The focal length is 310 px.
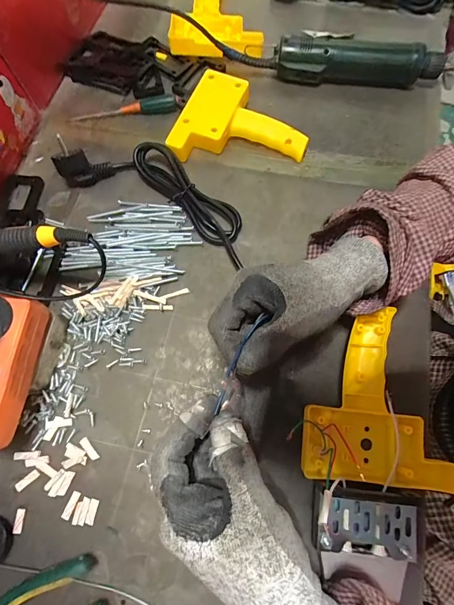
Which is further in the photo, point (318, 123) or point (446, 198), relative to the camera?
point (318, 123)

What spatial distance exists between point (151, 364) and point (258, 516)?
18.9 cm

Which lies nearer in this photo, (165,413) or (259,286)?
(259,286)

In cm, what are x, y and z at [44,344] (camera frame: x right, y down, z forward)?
(-16.9, 4.0, 29.7)

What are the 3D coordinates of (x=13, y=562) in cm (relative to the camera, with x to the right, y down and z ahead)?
(-17.7, 21.6, 25.3)

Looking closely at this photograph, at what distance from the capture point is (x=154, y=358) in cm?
31.7

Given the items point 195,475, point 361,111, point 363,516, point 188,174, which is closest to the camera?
point 195,475

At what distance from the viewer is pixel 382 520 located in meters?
0.232

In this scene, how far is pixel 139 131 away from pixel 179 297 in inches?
9.47

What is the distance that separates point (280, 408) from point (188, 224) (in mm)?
226

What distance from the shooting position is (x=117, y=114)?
1.430ft

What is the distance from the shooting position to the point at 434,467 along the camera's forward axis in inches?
9.73

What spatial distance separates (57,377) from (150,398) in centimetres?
9.2

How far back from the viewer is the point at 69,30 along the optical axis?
1.528 ft

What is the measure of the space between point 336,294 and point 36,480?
30.3cm

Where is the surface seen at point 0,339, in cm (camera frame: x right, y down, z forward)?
(-18.2, 3.1, 25.9)

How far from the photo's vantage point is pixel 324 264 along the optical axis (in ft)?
0.779

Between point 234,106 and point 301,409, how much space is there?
370mm

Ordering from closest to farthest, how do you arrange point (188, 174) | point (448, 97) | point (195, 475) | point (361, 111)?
point (195, 475), point (188, 174), point (361, 111), point (448, 97)

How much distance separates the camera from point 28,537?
26.2 centimetres

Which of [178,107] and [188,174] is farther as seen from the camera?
[178,107]

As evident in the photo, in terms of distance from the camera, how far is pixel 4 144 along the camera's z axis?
38.4 cm

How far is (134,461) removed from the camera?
278mm
